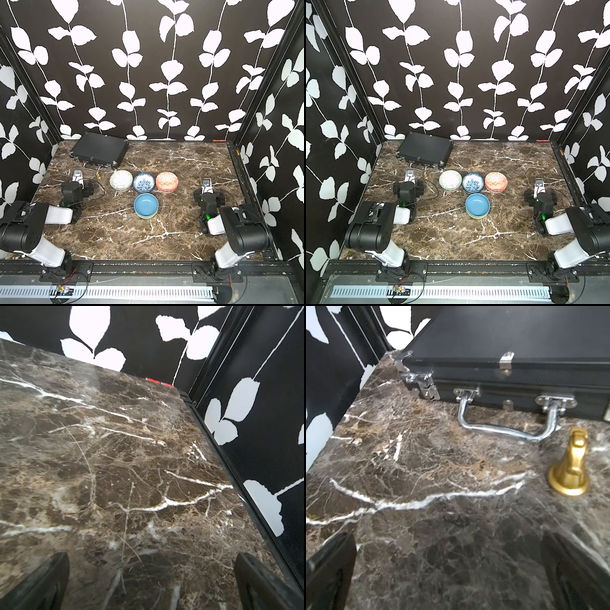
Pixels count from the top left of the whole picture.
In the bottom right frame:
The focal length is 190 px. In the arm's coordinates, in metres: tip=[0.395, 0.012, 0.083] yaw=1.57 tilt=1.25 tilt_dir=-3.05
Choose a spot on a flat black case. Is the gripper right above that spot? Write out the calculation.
Flat black case: at (565, 329)
Spot straight below the gripper: (472, 572)
Offset right in the picture ≈ 0.120 m
Offset up in the picture ≈ 0.169 m
Picture right, in the arm's axes = (cos(yaw), sin(yaw)) = (cos(1.57), sin(1.57)) = (0.001, 1.000)
Picture up, in the arm's axes = (-sin(yaw), cos(yaw)) = (-1.000, 0.001)
Move = offset right × picture right + offset up × picture up = 0.120 × (0.001, 1.000) + 0.169 × (-1.000, 0.001) = (-0.169, 0.120) m
Target = tip + move = (0.395, 0.012) + (-0.169, 0.120) = (0.226, 0.132) m
Distance to move = √((-0.169)² + 0.120²) = 0.207 m
Lined up (within 0.02 m)? 0.207 ≥ 0.02, so no
